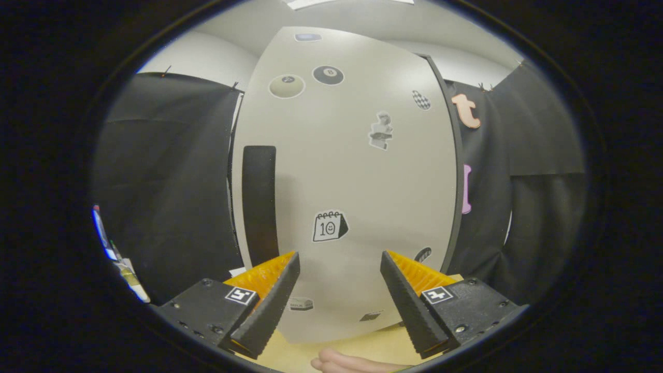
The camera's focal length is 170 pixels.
The photo places point (460, 269) at a depth of 76.9 cm.
From the lens, point (461, 222) is about 76.3 cm away.
The photo places point (470, 206) at a depth of 73.6 cm.
From the viewpoint of this photo, point (218, 262) is 72.3 cm away.
